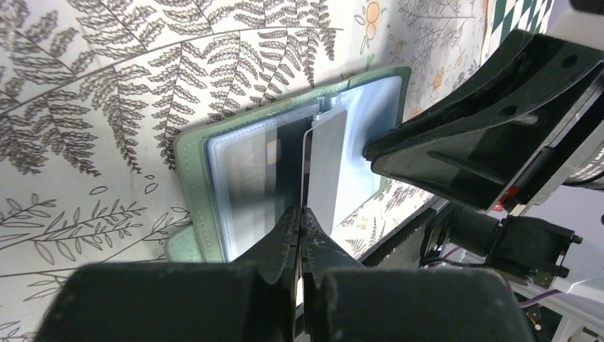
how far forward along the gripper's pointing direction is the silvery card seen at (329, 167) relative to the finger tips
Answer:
Roughly 3.3 cm.
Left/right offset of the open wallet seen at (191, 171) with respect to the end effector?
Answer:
Left 4.2 cm.
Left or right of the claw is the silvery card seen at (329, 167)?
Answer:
Right.
